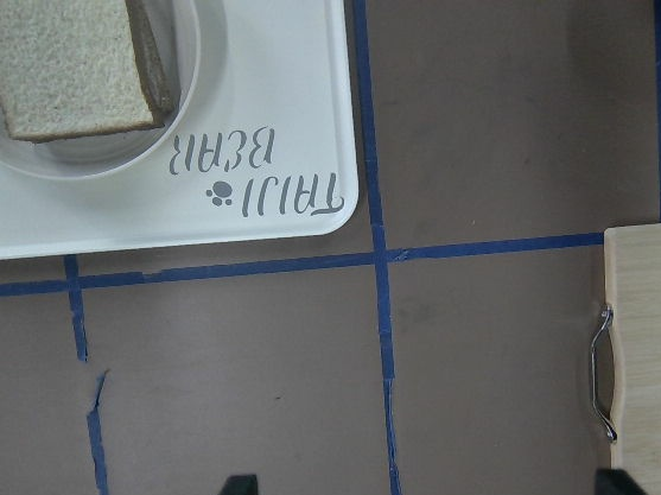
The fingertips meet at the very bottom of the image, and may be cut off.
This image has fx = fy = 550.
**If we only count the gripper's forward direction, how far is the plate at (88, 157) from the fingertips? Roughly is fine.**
The plate at (88, 157): 28 cm.

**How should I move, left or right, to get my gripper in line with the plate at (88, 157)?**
Left, that's it.

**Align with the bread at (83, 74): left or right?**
The bread at (83, 74)? left.

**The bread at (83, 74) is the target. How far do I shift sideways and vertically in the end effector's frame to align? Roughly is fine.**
Shift 22 cm to the left and 18 cm up.

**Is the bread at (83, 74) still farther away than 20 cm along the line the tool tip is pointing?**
yes

